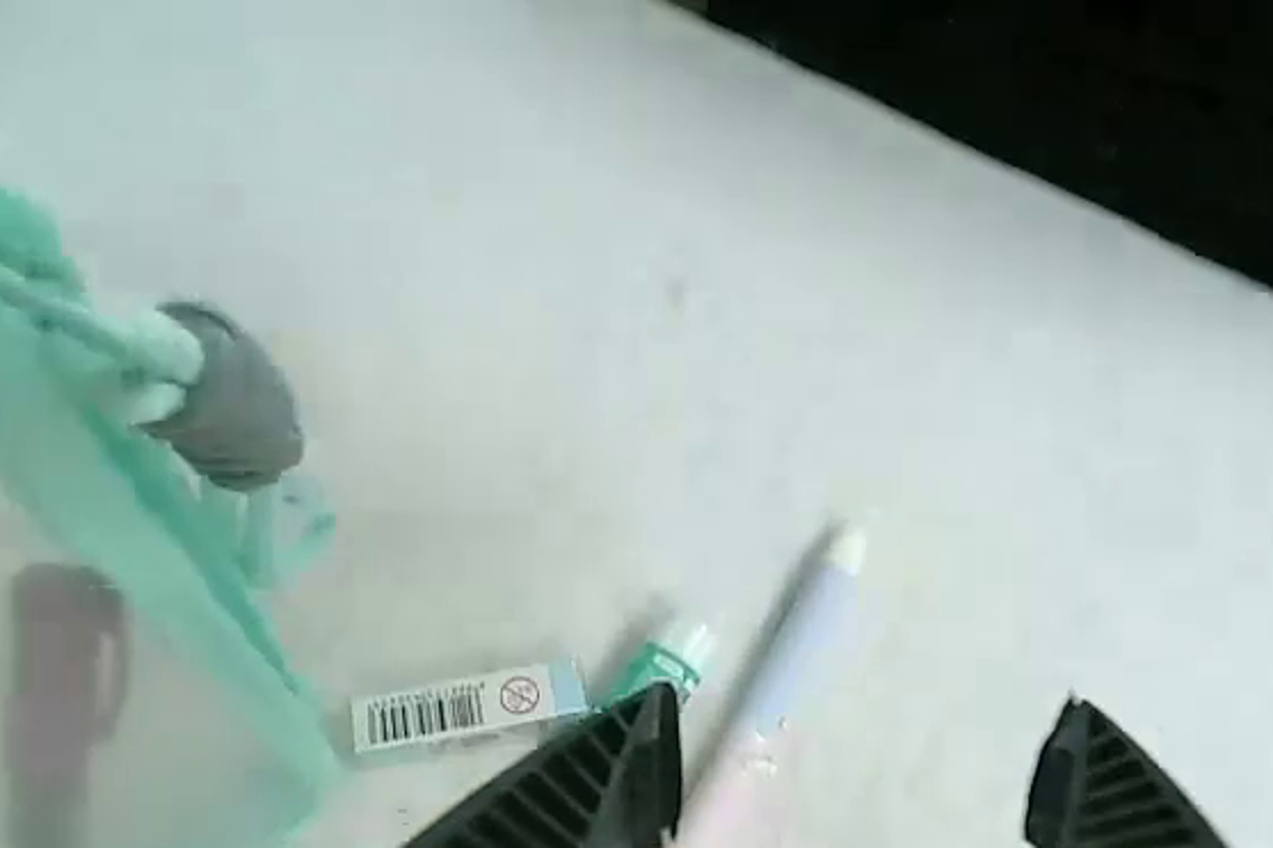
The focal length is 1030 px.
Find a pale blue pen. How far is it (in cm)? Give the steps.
Location: (814, 622)
Edges: (721, 747), (772, 774)
Size in the image = sqrt((772 - 721)**2 + (774 - 747)**2) = 58 px
Real size ~ 1.7 cm
Depth = focal length * real size / size in the image = 1030 * 1.7 / 58 = 30.2 cm
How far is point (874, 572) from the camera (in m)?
0.330
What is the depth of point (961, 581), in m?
0.334
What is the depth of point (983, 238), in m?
0.389
